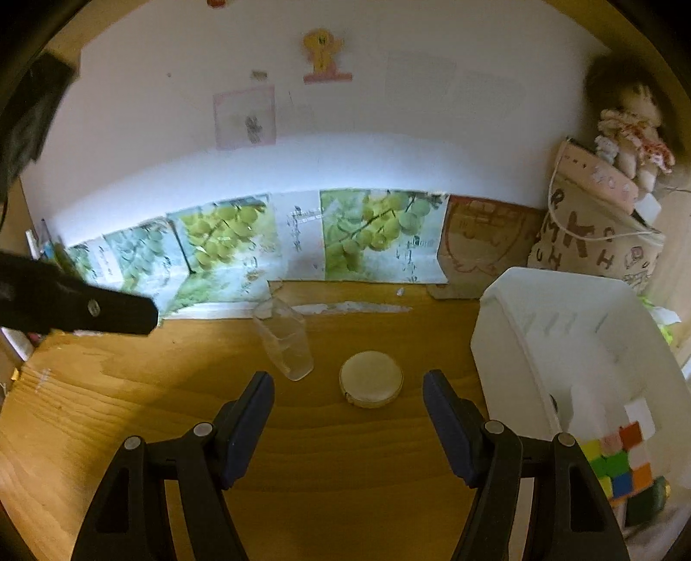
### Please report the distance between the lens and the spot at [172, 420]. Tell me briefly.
7.5 in.

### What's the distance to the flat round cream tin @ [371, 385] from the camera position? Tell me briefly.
Its depth is about 8.2 in.

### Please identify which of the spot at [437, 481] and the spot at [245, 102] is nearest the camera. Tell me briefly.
The spot at [437, 481] is nearer.

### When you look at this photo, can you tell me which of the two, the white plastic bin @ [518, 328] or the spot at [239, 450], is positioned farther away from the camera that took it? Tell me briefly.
My answer is the white plastic bin @ [518, 328].

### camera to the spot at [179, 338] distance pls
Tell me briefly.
About 10.3 in.

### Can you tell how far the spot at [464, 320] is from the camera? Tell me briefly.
I'd estimate 11.0 in.

